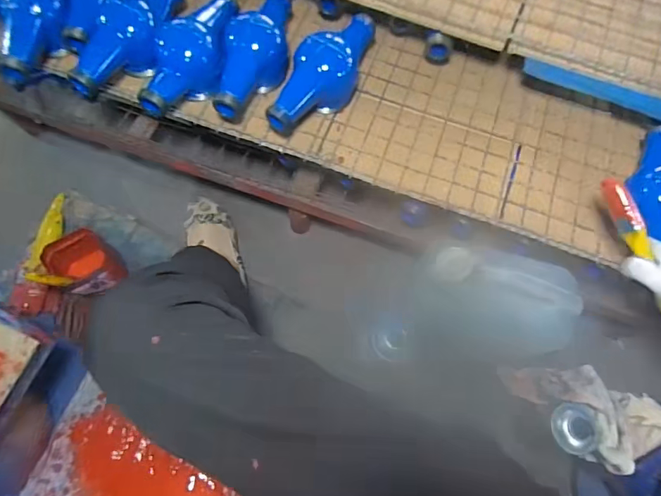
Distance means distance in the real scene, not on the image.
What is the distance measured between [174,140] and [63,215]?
0.237 m

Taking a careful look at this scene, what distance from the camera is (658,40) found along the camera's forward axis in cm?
59.4

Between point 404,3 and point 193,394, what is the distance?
57.3 cm

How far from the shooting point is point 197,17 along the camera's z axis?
64.6 cm

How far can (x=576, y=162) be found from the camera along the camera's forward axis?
64.2cm

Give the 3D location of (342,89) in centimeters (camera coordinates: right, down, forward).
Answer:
(1.8, -23.0, 64.3)

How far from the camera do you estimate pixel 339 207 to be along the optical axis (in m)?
0.738

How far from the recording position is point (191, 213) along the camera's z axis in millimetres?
792

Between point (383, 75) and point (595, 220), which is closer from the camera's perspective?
point (595, 220)

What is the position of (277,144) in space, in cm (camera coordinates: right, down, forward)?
(-7.8, -15.2, 64.7)

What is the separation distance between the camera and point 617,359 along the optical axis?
74.2cm

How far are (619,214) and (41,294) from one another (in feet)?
2.773

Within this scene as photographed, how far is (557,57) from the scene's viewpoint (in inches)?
22.99

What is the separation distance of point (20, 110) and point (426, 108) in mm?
718

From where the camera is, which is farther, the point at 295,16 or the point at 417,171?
the point at 295,16

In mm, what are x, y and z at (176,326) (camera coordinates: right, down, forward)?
(-109, 56, 315)

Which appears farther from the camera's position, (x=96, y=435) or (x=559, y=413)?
(x=96, y=435)

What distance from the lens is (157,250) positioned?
82.9cm

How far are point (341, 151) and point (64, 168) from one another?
0.573 meters

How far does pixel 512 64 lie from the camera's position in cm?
70.6

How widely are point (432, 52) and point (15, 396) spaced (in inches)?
27.95
